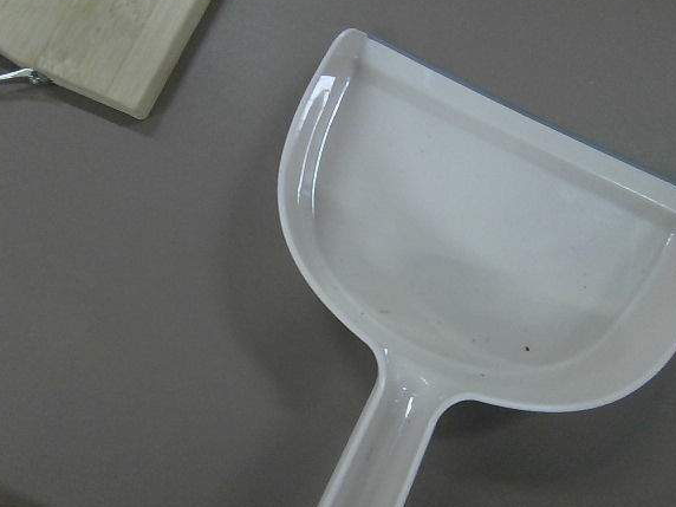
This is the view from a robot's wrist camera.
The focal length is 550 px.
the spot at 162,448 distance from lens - 29.7 centimeters.
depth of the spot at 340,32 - 33.3 centimeters.
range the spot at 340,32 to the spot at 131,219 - 16.6 centimeters.
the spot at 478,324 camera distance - 30.5 centimeters.
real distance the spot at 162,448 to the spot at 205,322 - 7.0 centimeters.
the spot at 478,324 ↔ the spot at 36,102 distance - 28.7 centimeters.
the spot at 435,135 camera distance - 32.2 centimeters.
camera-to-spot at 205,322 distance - 30.7 centimeters.
